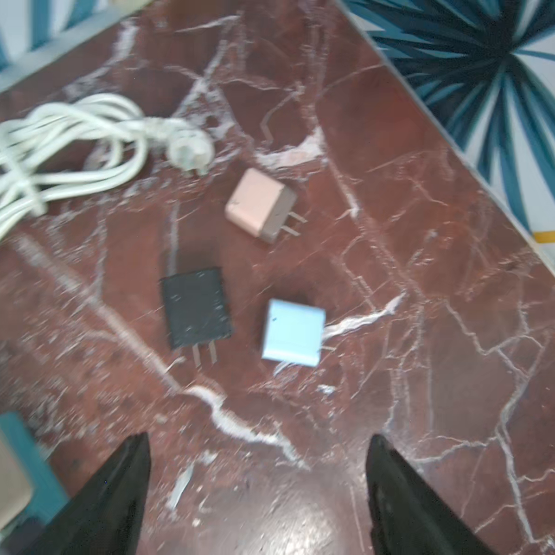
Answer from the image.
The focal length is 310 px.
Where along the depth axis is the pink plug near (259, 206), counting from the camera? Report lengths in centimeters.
Roughly 24.8 centimeters.
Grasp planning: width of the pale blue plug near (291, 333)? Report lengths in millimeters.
Something like 45 millimeters.
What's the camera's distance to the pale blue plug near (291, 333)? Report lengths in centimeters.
I'd estimate 23.5 centimeters.
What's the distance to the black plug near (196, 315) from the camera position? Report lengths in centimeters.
23.2 centimeters.
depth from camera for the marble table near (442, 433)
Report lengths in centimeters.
I'd estimate 25.9 centimeters.
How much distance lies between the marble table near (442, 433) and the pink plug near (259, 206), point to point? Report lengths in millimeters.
They're about 231 millimeters apart.
